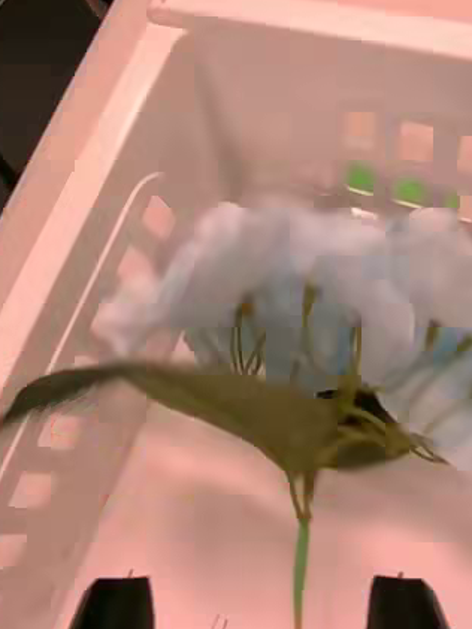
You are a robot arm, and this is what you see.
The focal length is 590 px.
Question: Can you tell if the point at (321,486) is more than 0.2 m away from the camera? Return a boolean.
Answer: true

